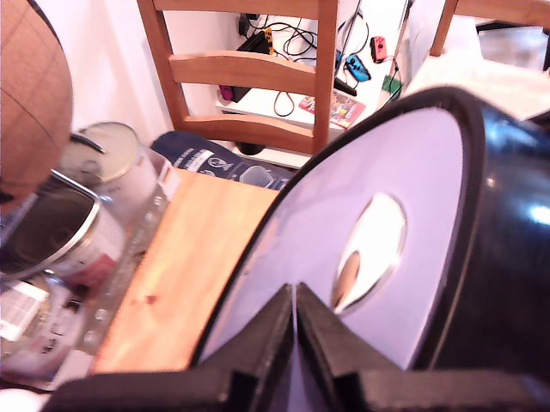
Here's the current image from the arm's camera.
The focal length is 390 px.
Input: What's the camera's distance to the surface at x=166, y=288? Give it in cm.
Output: Depth: 50.0 centimeters.
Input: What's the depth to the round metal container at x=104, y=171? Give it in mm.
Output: Roughly 474 millimeters.
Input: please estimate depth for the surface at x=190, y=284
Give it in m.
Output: Somewhere near 0.501 meters.
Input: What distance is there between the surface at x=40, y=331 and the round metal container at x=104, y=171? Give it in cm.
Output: Just about 19.1 centimeters.
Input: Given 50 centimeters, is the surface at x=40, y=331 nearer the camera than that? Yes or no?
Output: yes
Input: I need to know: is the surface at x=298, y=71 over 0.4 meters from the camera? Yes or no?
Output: yes
